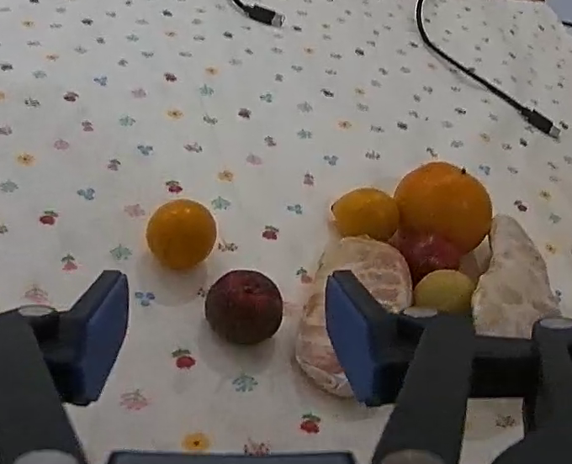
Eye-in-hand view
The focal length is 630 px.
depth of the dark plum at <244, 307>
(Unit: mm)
approx. 205 millimeters
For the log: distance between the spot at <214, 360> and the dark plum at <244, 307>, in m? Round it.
approx. 0.02 meters
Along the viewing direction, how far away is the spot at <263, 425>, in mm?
approx. 190 millimeters
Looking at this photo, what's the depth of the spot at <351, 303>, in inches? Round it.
approx. 5 inches
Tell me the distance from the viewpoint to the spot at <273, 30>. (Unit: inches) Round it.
approx. 16 inches
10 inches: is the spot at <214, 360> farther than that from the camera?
no
